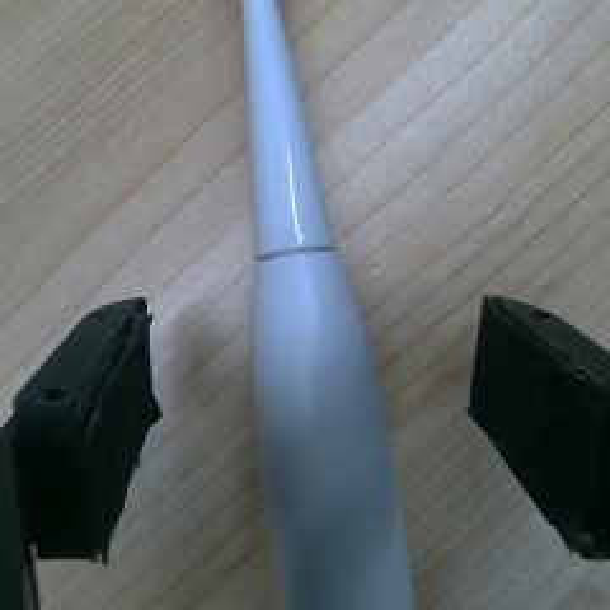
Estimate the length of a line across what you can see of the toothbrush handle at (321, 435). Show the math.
Physical size ≈ 2.2 cm
Edges: (261, 445), (381, 426)
Apparent size = √((381 - 261)² + (445 - 426)²) = 121 px
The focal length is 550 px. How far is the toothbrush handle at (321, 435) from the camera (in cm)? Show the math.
Depth = focal length × physical size / apparent size = 550 × 2.2 / 121 = 10.0 cm
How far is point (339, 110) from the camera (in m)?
0.119
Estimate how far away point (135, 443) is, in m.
0.088
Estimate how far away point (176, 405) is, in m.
0.120
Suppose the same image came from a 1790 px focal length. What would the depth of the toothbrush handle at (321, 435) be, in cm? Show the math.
Depth = focal length × physical size / apparent size = 1790 × 2.2 / 121 = 32.5 cm
